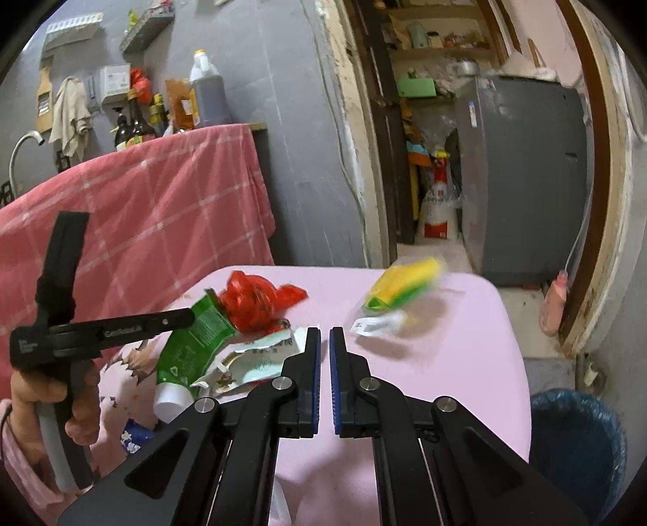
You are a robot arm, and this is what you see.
Input: Tell me the distance from the camera to the surface at (530,247).
Output: 72.1 cm
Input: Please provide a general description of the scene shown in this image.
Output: The view shows a room with grey walls and a pink table holding several items, including a green tube-like package with a white cap, a bundle of red plastic and a yellow and green packet. Black gripper jaws extend over the table from the bottom of the image, and a hand at the left holds another black device. Behind the table are a red checked cloth, a shelf of bottles and a doorway leading to a storage area with a grey appliance.
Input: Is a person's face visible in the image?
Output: No, it is not.
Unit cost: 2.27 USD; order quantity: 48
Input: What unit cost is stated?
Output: 2.27 USD
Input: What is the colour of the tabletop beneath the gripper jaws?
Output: The tabletop is pale pink.
Input: Camera-to-pouch at (194,344) range?
Output: 19.1 cm
Input: Depth to the surface at (500,292), please.
Output: 85.5 cm
